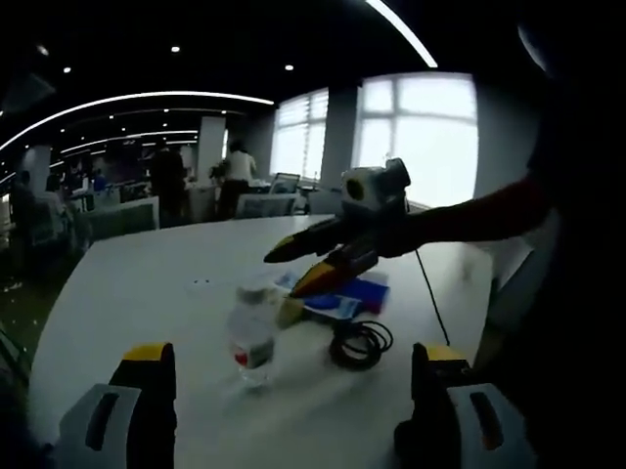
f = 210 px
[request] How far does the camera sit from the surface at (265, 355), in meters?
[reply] about 0.233 m
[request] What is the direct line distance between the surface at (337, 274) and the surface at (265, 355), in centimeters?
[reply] about 14.6 cm
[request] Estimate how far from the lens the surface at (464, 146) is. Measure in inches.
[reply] about 59.5 in
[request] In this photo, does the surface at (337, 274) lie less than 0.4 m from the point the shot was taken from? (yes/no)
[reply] yes
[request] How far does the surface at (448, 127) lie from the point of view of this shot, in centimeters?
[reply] about 159.6 cm
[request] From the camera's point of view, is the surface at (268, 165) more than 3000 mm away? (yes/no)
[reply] yes
